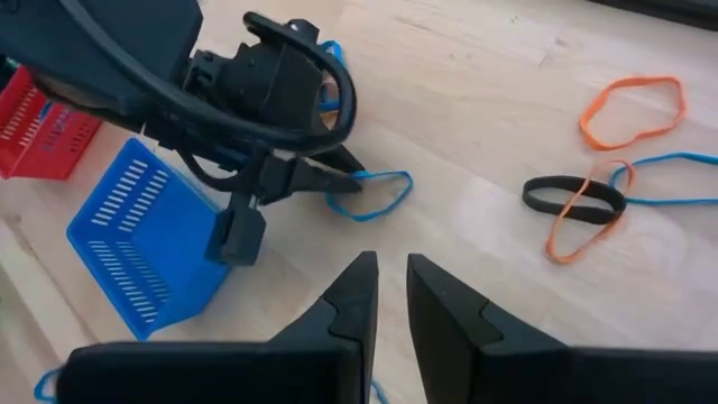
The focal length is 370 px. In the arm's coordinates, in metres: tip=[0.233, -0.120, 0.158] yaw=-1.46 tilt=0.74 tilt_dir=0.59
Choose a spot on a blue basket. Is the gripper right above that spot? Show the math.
Blue basket: at (140, 226)
Going straight down, the gripper lands at: (468, 292)
Offset right in the picture: about -0.324 m
Offset up in the picture: about 0.071 m
Picture right, in the arm's axes = (cos(yaw), sin(yaw)) = (cos(-1.46), sin(-1.46)) = (0.111, -0.994)
Picture up, in the arm's axes = (-sin(yaw), cos(yaw)) = (0.994, 0.111)
Move = offset right * picture right + offset up * picture up = -0.324 * (0.111, -0.994) + 0.071 * (0.994, 0.111) = (0.035, 0.330) m
New position = tip + move = (0.233, -0.120) + (0.035, 0.330) = (0.268, 0.210) m
Distance to move = sqrt(0.035^2 + 0.330^2) = 0.332 m
Lined up (within 0.02 m)? 0.332 >= 0.02, so no
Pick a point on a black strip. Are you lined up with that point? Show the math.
Black strip: at (591, 214)
Going straight down, the gripper lands at: (468, 292)
Offset right in the picture: about 0.083 m
Offset up in the picture: about 0.046 m
Picture right, in the arm's axes = (cos(yaw), sin(yaw)) = (cos(-1.46), sin(-1.46)) = (0.111, -0.994)
Picture up, in the arm's axes = (-sin(yaw), cos(yaw)) = (0.994, 0.111)
Move = offset right * picture right + offset up * picture up = 0.083 * (0.111, -0.994) + 0.046 * (0.994, 0.111) = (0.055, -0.077) m
New position = tip + move = (0.233, -0.120) + (0.055, -0.077) = (0.288, -0.197) m
Distance to move = sqrt(0.055^2 + (-0.077)^2) = 0.095 m
Lined up (within 0.02 m)? 0.095 >= 0.02, so no
